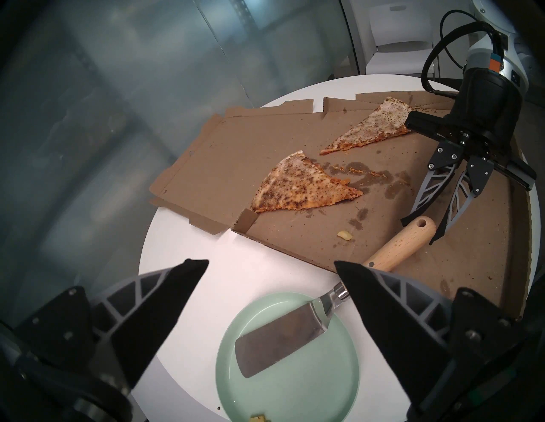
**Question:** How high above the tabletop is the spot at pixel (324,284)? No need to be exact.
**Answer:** Relative to the tabletop, the height of the spot at pixel (324,284) is 0 millimetres.

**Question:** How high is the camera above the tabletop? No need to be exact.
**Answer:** The camera is 290 millimetres above the tabletop.

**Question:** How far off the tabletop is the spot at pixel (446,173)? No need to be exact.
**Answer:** Relative to the tabletop, the height of the spot at pixel (446,173) is 106 millimetres.

